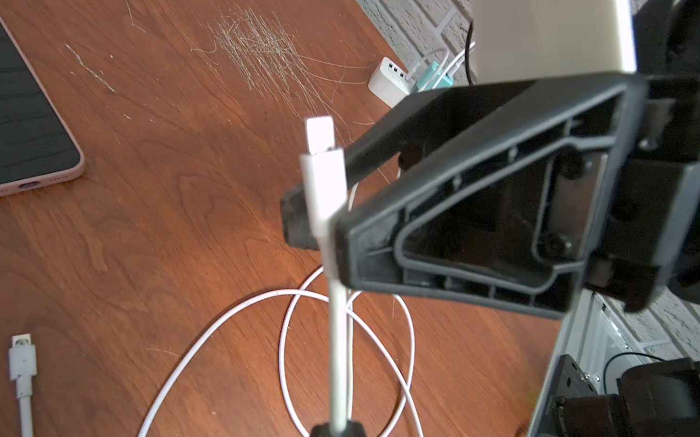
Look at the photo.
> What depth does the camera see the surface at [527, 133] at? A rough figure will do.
Somewhere near 8 cm.
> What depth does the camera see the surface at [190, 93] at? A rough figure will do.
Somewhere near 32 cm.
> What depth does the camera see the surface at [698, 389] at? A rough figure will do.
Somewhere near 29 cm.
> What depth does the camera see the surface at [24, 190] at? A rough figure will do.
Somewhere near 21 cm.
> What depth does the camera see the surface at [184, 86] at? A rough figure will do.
Somewhere near 32 cm.
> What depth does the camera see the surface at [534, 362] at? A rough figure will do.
Somewhere near 41 cm.
